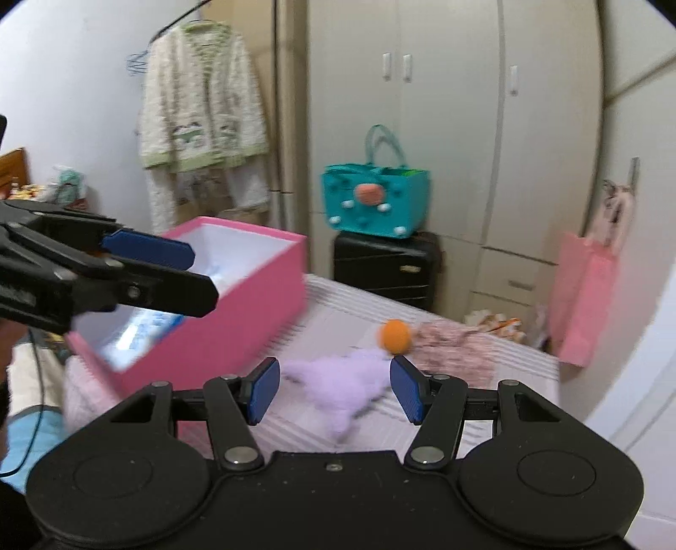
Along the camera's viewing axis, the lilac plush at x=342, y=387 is 30 centimeters out.
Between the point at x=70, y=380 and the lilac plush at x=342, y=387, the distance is 37 centimeters.
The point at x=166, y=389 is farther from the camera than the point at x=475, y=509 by 4 centimeters.
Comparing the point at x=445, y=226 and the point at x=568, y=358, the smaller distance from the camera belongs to the point at x=568, y=358.
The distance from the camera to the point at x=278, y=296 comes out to 37 centimeters.
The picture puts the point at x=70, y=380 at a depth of 31 centimeters.
